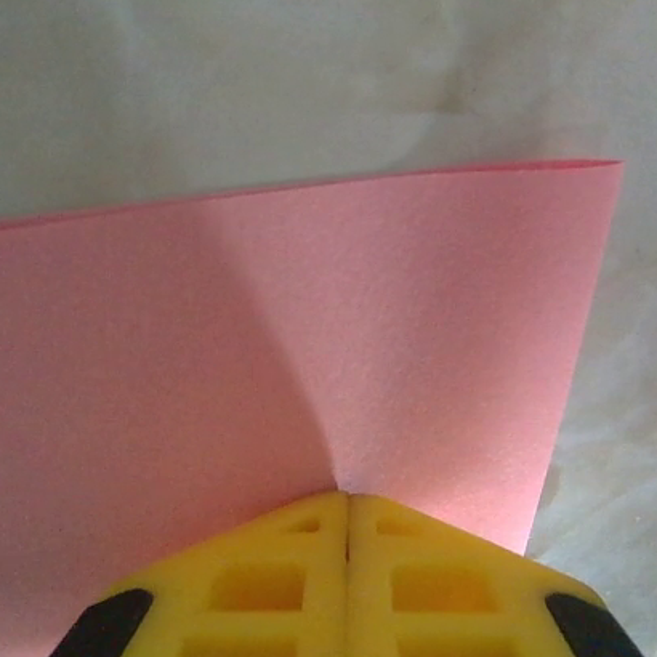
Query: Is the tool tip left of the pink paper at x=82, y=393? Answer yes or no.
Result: No
